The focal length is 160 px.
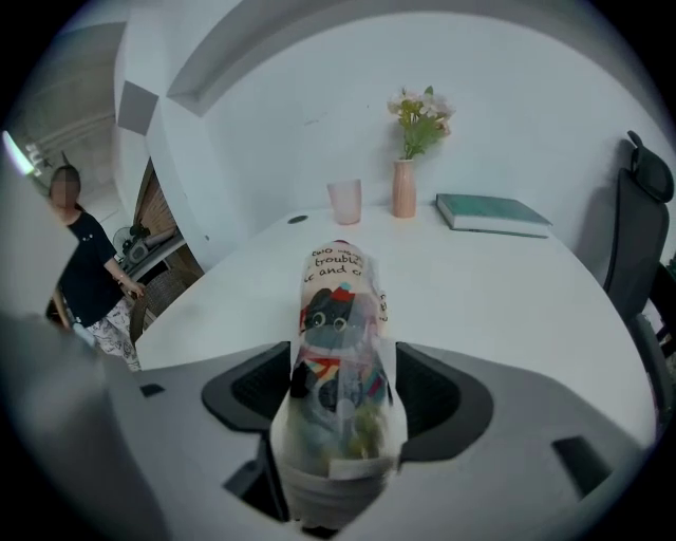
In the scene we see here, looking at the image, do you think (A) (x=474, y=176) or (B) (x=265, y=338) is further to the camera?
(A) (x=474, y=176)

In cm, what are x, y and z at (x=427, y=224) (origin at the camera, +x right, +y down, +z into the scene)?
(19.3, -9.0, 31.1)

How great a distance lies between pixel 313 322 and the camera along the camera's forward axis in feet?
0.36

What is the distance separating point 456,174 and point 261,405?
549mm

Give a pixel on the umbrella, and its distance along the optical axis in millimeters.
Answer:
(337, 300), 102 millimeters

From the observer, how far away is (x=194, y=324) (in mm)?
188

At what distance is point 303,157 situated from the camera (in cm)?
45.8

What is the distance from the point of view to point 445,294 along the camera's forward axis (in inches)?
6.50

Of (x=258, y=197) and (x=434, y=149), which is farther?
(x=258, y=197)

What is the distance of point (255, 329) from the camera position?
172 millimetres

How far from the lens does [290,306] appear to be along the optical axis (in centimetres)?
19.4

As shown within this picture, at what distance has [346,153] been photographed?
1.340 ft

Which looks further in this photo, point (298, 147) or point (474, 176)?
point (298, 147)

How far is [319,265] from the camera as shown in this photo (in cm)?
13.5

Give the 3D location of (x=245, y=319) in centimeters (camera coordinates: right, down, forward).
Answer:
(-12.2, 7.1, 18.7)

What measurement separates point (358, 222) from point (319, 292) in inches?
11.75

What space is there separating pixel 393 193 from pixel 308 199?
1.048ft

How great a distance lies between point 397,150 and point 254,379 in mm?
511
